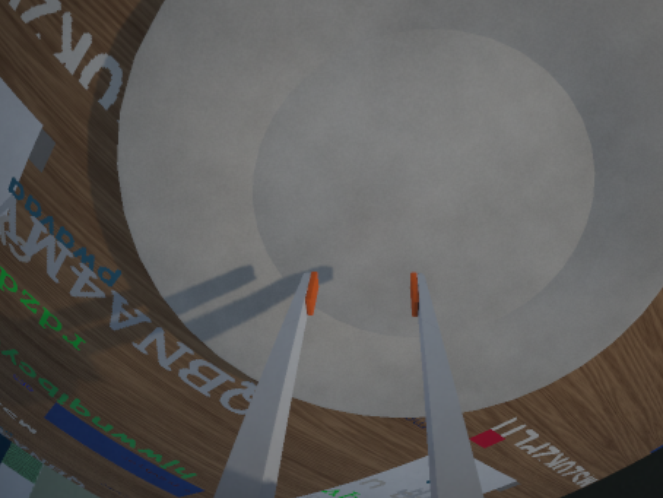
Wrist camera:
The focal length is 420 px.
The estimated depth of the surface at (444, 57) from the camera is 4.5 inches.
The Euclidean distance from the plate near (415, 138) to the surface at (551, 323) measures 4.2 inches.
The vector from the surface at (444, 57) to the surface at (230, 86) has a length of 2.7 inches.
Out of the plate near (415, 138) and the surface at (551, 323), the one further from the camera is the surface at (551, 323).
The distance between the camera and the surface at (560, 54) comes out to 4.2 inches.
